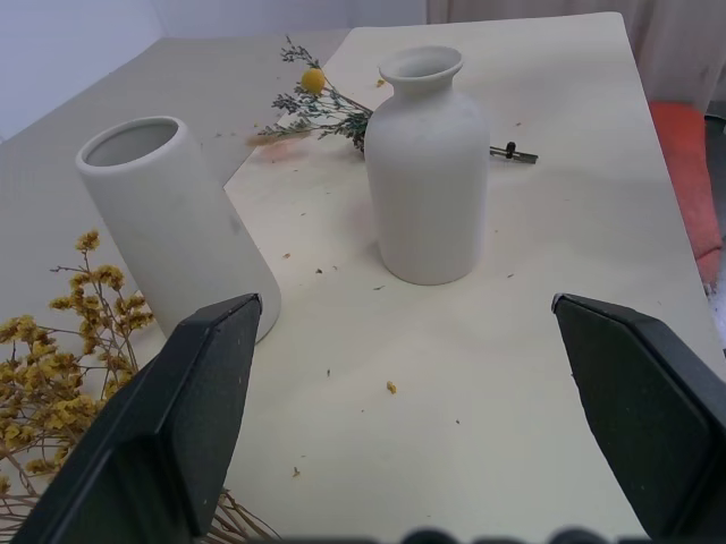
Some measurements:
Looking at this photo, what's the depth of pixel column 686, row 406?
The depth is 2.4 in.
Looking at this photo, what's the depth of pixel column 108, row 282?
The depth is 9.9 in.
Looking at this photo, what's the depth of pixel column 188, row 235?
The depth is 9.0 in.
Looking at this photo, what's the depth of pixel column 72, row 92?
The depth is 26.5 in.
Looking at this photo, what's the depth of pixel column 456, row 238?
The depth is 11.1 in.
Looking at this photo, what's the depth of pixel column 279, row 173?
The depth is 17.4 in.
